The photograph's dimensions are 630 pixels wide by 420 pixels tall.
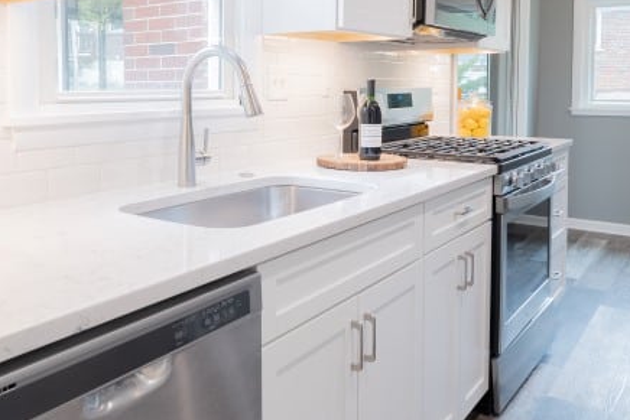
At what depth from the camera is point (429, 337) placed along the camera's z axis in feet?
6.28

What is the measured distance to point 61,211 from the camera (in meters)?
1.39

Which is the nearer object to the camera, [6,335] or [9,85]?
[6,335]

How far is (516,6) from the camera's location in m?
4.84

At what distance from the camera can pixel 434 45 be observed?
117 inches

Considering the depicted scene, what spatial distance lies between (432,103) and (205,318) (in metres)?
2.57

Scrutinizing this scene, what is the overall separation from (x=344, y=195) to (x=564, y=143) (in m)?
1.63

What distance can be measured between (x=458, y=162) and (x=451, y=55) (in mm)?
1480

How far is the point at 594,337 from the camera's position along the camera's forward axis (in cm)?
323

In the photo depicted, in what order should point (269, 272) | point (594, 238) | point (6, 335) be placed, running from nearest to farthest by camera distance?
1. point (6, 335)
2. point (269, 272)
3. point (594, 238)

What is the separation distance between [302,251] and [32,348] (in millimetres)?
615

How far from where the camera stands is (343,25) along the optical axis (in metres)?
1.96

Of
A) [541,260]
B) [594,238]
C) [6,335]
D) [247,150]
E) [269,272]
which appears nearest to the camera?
[6,335]

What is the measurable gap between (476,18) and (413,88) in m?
0.50

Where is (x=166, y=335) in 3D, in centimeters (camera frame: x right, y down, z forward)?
(-22, 18, 97)

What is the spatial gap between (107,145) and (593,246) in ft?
13.5

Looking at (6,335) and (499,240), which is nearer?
(6,335)

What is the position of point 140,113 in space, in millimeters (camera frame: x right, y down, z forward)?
(-491, -275, 1710)

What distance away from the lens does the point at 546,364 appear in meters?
2.92

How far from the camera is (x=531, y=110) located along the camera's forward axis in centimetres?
515

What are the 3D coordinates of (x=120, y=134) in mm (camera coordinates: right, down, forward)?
(-531, -208, 1662)

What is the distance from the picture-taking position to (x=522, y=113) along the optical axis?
4907 millimetres

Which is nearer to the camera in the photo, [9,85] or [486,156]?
[9,85]
